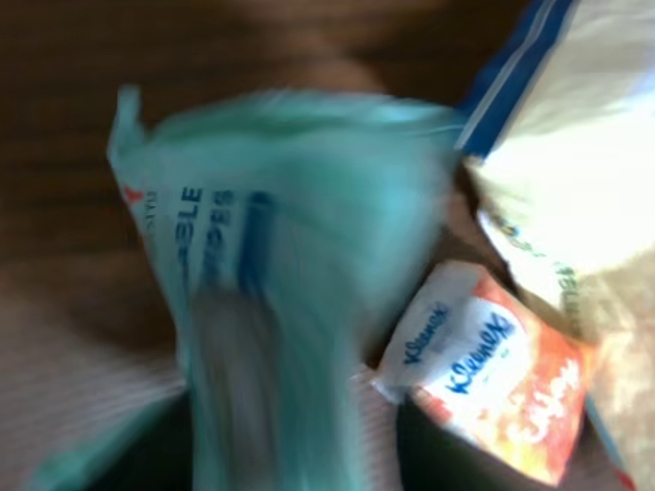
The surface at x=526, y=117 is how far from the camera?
About 11.1 centimetres.

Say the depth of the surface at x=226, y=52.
About 15.6 centimetres.

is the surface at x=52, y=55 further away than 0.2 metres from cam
Nope.

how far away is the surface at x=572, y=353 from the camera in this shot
About 16.0 centimetres.

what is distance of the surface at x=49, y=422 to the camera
About 14.1 centimetres.

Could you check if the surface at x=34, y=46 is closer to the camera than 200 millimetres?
Yep.

